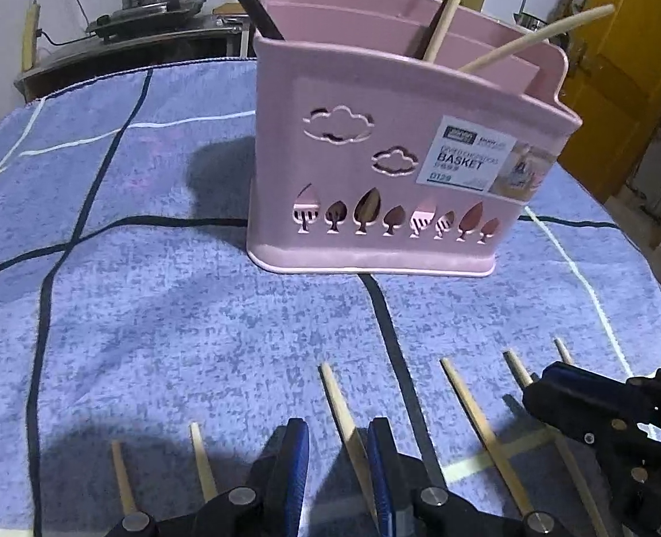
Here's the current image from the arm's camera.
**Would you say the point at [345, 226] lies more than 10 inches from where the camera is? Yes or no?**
no

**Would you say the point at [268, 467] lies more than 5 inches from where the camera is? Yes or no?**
no

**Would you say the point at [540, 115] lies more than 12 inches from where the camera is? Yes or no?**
no

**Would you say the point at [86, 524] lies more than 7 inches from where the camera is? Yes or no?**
no

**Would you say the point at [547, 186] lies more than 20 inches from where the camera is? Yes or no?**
no

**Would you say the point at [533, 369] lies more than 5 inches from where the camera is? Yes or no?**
yes

